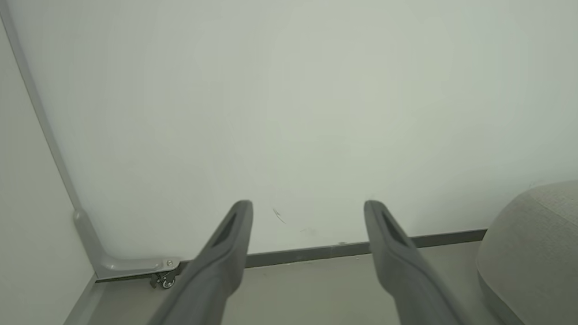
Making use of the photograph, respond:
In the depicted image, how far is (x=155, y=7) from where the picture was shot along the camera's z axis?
24.77 inches

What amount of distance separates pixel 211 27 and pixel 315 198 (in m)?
0.50

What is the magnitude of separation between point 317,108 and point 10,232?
67.9 cm

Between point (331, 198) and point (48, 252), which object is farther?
point (331, 198)

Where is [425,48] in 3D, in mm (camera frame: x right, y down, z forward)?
(336, -281, 684)

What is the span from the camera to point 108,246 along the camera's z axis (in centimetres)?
80.6

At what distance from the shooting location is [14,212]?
547mm

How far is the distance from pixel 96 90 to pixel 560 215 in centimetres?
100.8

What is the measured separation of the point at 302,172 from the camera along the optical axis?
2.565 feet

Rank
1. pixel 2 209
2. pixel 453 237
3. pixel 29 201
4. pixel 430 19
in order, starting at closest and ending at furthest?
1. pixel 2 209
2. pixel 29 201
3. pixel 430 19
4. pixel 453 237

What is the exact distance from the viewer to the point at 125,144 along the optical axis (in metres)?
0.72

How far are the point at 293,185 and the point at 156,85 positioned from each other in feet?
1.35

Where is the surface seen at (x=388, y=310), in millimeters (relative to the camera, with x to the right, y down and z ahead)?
(267, 398, 694)

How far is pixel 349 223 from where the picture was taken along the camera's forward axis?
2.809ft

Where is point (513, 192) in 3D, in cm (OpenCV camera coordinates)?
(75.8, 9.8, 86.4)

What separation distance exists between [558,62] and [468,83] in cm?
27.2

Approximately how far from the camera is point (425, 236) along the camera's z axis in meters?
0.91

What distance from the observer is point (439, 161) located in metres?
0.80

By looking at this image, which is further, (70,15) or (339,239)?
(339,239)

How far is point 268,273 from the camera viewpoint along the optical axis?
84.5cm

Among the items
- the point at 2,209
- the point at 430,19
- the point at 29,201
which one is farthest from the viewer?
the point at 430,19

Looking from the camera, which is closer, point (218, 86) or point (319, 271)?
point (218, 86)

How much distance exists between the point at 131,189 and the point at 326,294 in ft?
1.97
